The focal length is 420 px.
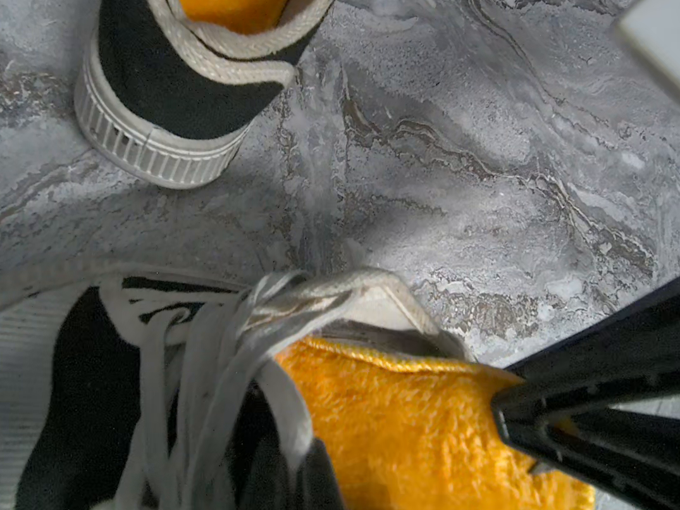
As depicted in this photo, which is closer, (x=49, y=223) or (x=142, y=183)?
(x=49, y=223)

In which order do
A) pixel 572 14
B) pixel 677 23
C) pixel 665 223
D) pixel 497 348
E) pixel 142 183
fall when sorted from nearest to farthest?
1. pixel 677 23
2. pixel 142 183
3. pixel 497 348
4. pixel 572 14
5. pixel 665 223

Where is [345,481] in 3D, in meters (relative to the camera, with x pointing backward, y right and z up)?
(-0.145, 0.001, -0.069)

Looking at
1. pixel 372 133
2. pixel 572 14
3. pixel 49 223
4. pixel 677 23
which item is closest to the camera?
pixel 677 23

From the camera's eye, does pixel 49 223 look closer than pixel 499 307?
Yes

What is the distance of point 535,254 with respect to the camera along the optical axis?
0.316 m

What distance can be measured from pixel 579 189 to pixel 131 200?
32.9cm

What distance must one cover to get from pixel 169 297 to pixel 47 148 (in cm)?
8.3

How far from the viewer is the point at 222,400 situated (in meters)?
0.105

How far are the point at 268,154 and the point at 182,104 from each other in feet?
0.263

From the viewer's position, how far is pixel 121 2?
0.433 feet

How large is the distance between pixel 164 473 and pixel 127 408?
0.094ft

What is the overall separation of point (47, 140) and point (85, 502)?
0.435 ft

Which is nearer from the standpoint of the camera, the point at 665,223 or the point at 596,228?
the point at 596,228

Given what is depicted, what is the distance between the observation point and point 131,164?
0.540ft

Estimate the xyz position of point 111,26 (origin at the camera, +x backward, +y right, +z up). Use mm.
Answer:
(-136, -81, 75)

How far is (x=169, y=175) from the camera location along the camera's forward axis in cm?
17.0

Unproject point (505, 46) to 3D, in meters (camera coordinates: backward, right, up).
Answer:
(-0.331, 0.125, 0.151)

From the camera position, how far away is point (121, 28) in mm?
133

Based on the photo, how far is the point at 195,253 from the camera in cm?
19.5

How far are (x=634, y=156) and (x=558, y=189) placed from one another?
0.115 metres

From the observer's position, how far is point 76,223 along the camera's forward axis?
170 millimetres

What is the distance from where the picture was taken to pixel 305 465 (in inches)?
3.39
